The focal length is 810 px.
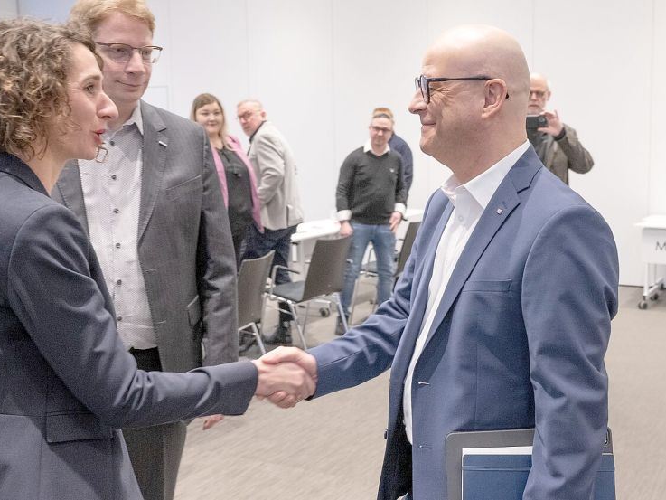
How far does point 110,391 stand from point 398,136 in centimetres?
783

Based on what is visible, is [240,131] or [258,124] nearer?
[258,124]

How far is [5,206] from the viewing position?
4.03 ft

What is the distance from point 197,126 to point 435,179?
24.8ft

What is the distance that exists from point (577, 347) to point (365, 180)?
5296mm

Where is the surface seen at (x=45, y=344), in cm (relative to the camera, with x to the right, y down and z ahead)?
(-44, 14, 123)

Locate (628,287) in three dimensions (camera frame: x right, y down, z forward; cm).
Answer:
(303, 38, 847)

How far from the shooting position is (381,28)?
9.80 meters

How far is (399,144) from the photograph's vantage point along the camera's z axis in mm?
8240

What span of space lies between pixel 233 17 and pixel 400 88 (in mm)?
2719

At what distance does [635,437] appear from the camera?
14.0 feet

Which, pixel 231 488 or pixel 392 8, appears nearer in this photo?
pixel 231 488

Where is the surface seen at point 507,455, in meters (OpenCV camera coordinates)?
(0.31, 0.37, 1.47)

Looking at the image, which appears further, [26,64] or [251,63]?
[251,63]

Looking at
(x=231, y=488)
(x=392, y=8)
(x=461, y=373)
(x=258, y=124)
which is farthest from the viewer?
(x=392, y=8)

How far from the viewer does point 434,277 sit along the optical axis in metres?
1.67

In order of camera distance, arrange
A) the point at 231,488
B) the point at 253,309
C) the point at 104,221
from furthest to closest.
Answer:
the point at 253,309, the point at 231,488, the point at 104,221

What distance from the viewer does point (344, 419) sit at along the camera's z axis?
4.55m

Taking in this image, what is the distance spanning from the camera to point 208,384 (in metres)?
1.47

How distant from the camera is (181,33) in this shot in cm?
1131

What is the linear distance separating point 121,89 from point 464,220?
3.01ft

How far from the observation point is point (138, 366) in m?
2.04

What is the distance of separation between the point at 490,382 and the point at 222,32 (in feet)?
33.4
